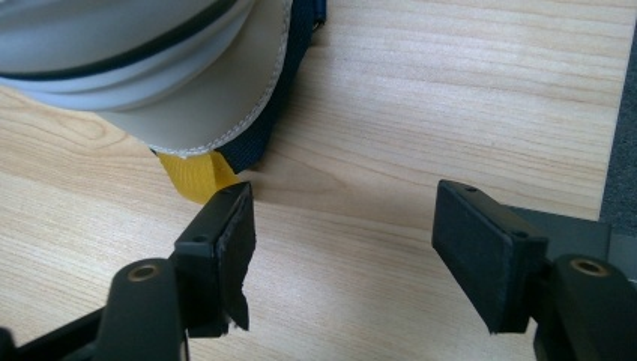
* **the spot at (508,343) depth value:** 0.13 m.
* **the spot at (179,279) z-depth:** 0.07 m.
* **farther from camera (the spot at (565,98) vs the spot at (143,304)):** The spot at (565,98).
